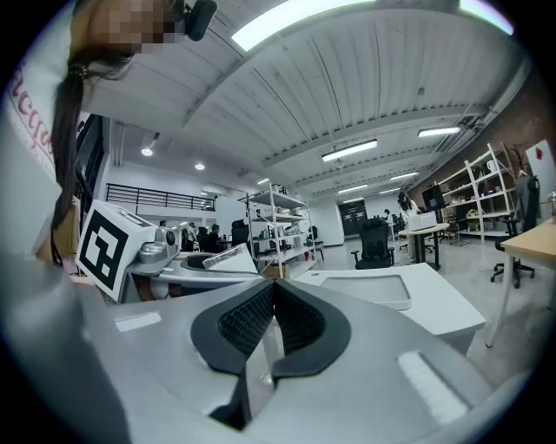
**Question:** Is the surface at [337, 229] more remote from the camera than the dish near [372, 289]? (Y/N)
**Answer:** Y

